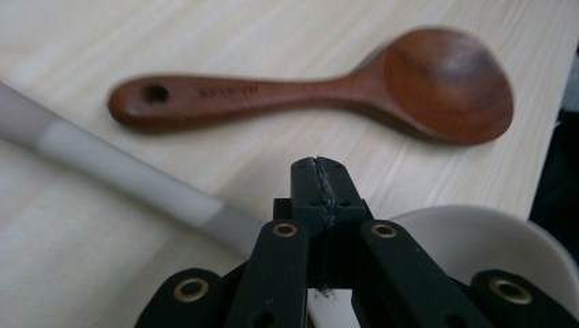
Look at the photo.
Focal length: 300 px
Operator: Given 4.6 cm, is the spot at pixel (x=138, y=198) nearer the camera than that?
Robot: no
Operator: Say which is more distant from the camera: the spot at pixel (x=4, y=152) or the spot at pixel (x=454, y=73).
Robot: the spot at pixel (x=454, y=73)
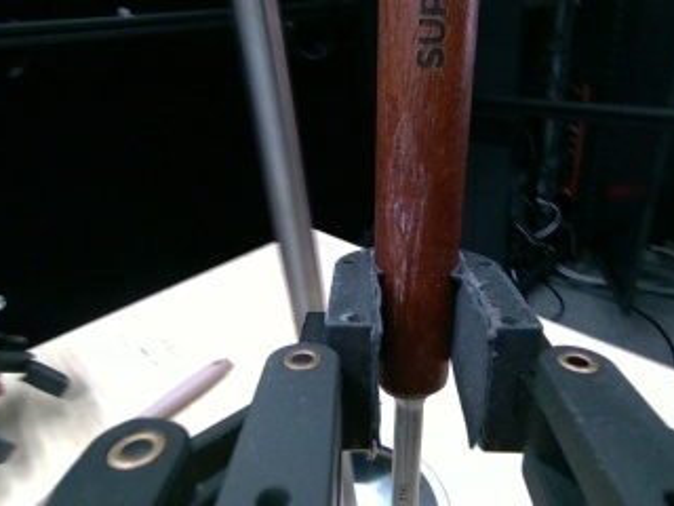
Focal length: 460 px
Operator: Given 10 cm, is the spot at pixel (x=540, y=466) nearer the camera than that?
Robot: yes
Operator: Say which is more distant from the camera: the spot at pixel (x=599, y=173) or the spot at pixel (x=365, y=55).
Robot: the spot at pixel (x=599, y=173)
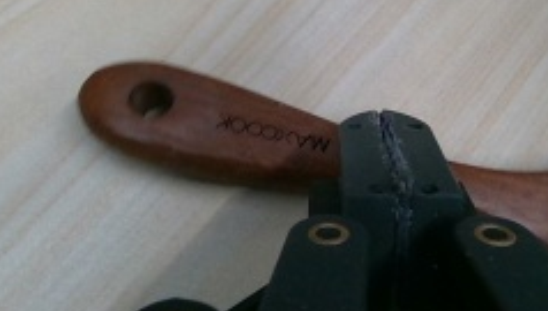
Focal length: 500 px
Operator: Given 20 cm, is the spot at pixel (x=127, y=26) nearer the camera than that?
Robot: yes
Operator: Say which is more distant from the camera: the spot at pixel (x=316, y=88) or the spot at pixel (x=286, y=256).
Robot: the spot at pixel (x=316, y=88)
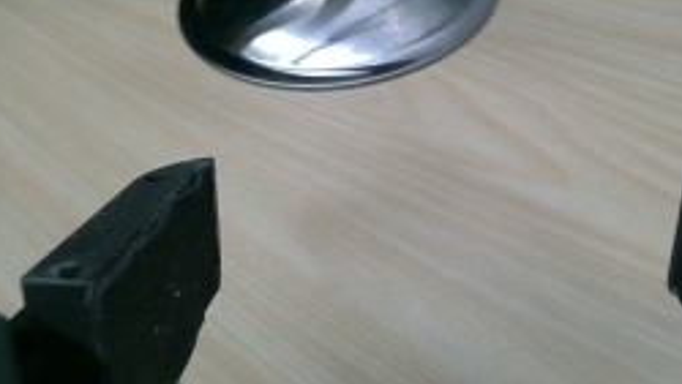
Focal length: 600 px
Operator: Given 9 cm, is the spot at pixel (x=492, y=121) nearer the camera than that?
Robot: no
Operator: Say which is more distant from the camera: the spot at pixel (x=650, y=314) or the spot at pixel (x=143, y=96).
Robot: the spot at pixel (x=143, y=96)
